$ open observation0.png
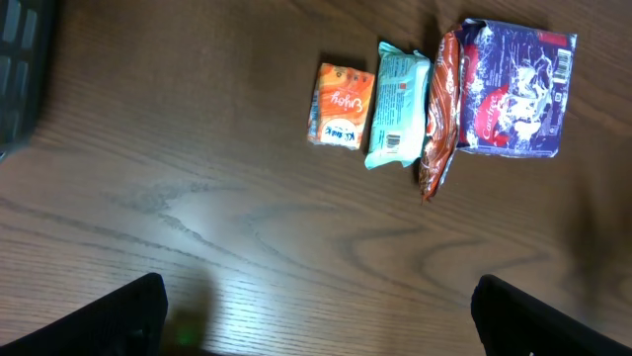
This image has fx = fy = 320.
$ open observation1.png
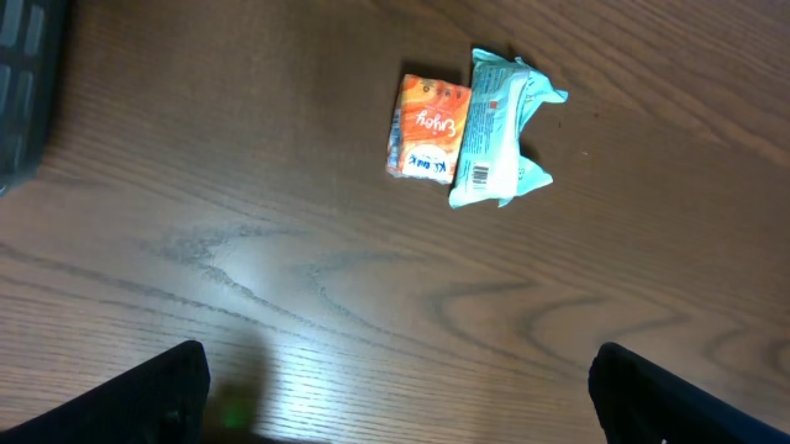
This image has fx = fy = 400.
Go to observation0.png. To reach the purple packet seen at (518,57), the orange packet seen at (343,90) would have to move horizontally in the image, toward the right.
